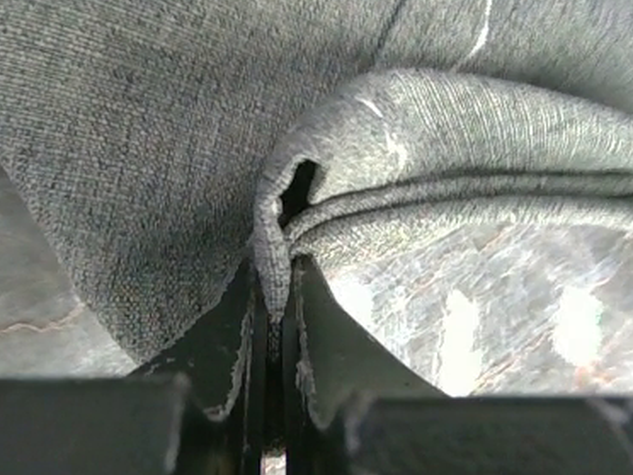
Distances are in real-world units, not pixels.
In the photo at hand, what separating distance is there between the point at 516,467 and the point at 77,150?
114mm

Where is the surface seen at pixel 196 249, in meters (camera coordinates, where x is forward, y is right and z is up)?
(0.145, -0.026, -0.002)

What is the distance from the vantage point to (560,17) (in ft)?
0.609

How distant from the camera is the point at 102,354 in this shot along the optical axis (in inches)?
6.25

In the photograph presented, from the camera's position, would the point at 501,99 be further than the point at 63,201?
Yes

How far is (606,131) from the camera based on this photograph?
184mm

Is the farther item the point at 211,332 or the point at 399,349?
the point at 399,349

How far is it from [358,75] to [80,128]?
0.221 feet

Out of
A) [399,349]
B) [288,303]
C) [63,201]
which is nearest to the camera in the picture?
[288,303]

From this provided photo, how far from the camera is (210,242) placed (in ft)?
0.477

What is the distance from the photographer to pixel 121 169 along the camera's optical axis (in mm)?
134

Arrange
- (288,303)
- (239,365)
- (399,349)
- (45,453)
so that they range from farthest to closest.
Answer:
1. (399,349)
2. (288,303)
3. (239,365)
4. (45,453)

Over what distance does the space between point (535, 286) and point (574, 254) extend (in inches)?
0.84

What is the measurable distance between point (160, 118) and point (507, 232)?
134mm

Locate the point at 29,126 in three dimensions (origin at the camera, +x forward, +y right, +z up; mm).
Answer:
(121, -54, 21)

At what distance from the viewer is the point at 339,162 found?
0.463 feet

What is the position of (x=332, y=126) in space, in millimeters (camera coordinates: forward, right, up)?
(141, 3, 24)

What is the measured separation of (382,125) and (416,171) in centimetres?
1.8

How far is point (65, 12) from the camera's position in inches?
4.70

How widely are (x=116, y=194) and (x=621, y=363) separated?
26.1cm

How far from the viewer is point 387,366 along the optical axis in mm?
85

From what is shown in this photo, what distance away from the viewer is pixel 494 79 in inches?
6.67

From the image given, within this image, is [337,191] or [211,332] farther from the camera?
[337,191]
